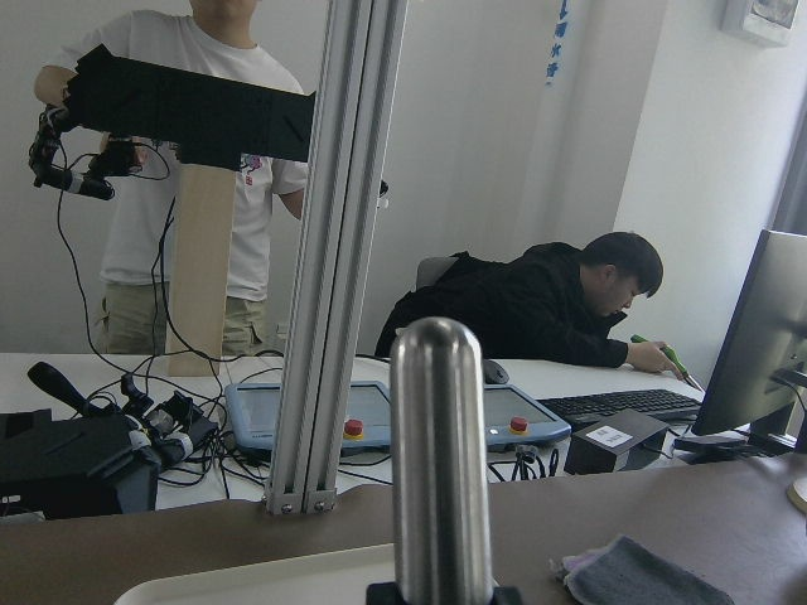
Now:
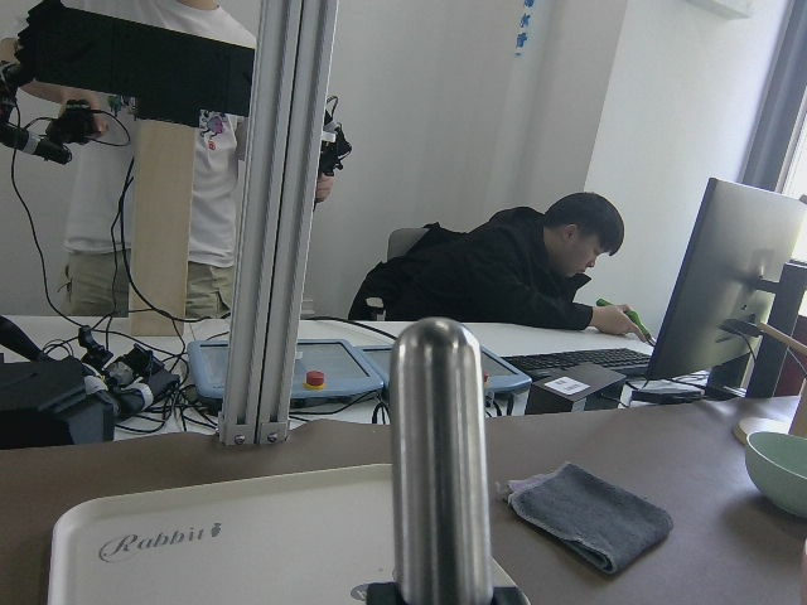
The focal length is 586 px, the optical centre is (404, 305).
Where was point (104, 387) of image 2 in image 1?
[147, 442]
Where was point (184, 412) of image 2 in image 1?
[223, 463]
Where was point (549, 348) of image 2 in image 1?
[585, 389]
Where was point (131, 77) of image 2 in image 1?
[175, 124]
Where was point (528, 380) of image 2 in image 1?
[568, 427]
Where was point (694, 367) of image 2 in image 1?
[742, 419]
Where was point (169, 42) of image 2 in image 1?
[213, 89]
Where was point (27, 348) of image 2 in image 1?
[72, 398]
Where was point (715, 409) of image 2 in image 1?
[766, 466]
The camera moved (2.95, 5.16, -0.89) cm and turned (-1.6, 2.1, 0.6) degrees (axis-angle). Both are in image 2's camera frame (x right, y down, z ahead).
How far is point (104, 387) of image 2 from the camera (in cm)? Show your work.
Same point in image 1: (147, 442)
Lens distortion: small
Corrected for the turn = (147, 442) rotated by (1.6, -2.1, -0.6) degrees = (124, 430)
Shift in y = 430 − 387 = 43 px
Pixels from centre = 430 − 305 = 125 px
Depth = (focal length × move down − pixels from centre × move ahead) / shift = (586 × 5.16 − 125 × (-0.89)) / 43 = (3023.76 − (-111.25)) / 43 = 3135.01 / 43 = 72.9 cm
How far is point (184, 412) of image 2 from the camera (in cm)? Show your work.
Same point in image 1: (223, 463)
Lens distortion: small
Corrected for the turn = (223, 463) rotated by (1.6, -2.1, -0.6) degrees = (202, 449)
Shift in y = 449 − 412 = 37 px
Pixels from centre = 449 − 305 = 144 px
Depth = (focal length × move down − pixels from centre × move ahead) / shift = (586 × 5.16 − 144 × (-0.89)) / 37 = (3023.76 − (-128.16)) / 37 = 3151.92 / 37 = 85.2 cm
